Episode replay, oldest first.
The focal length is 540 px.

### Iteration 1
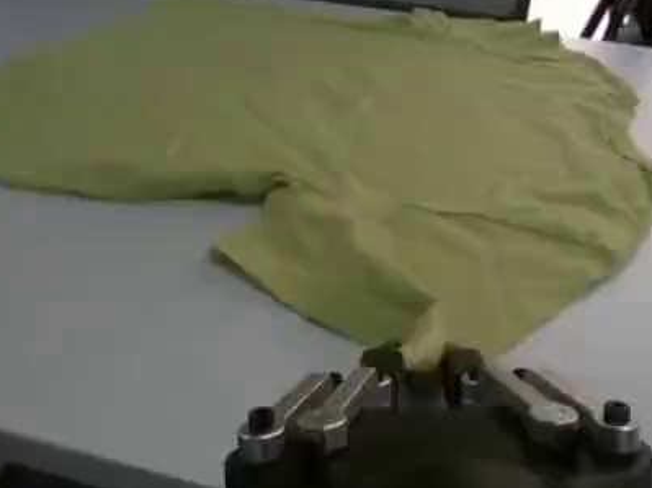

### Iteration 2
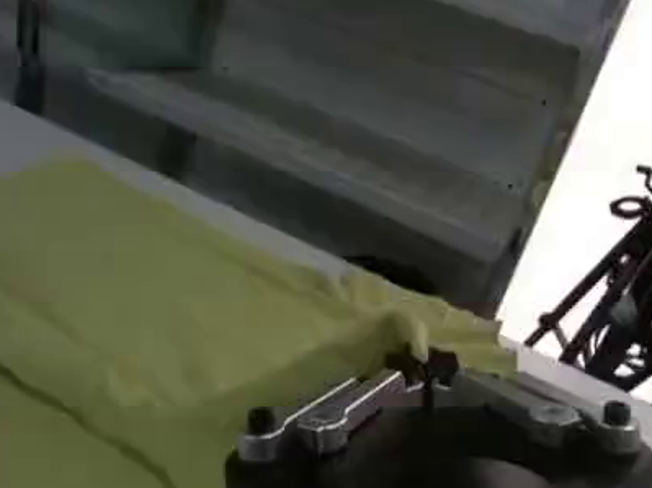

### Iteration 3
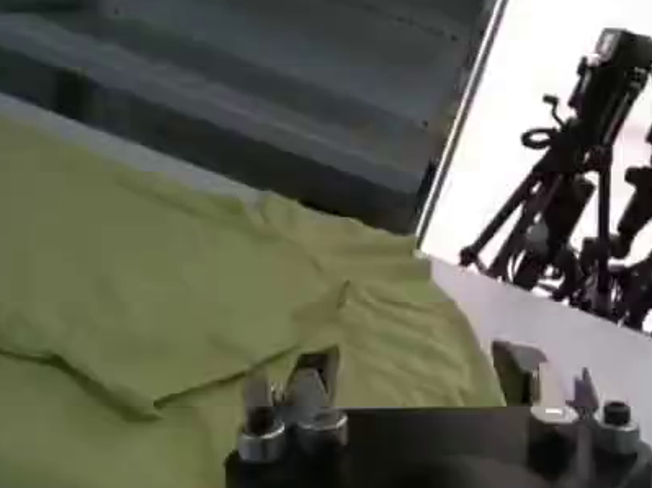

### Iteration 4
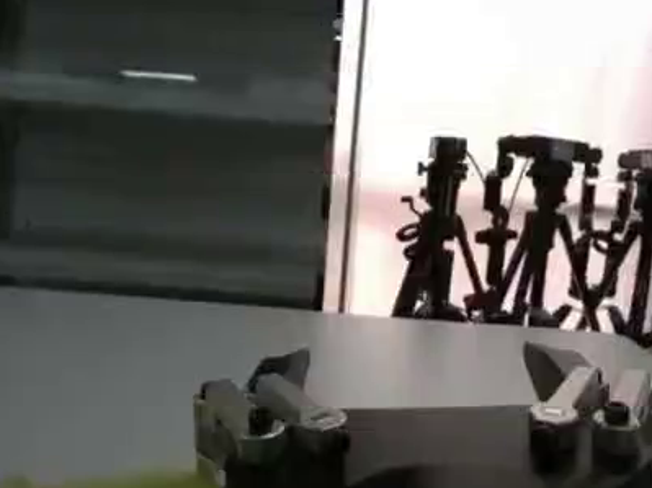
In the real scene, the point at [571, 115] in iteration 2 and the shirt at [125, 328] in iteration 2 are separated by 102.1 cm, point to point.
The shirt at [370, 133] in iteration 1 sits 39.2 cm from the camera.
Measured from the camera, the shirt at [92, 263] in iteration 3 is 35.8 cm away.
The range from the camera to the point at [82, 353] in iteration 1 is 23.9 cm.
